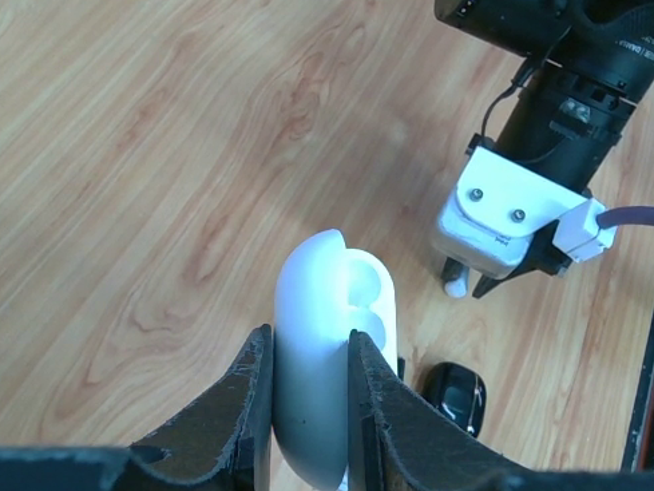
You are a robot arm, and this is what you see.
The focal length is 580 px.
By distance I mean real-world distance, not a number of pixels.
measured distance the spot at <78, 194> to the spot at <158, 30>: 0.130 metres
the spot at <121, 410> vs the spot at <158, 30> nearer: the spot at <121, 410>
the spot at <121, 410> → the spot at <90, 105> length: 0.180 metres
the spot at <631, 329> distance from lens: 0.509 metres
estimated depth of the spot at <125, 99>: 0.359 metres
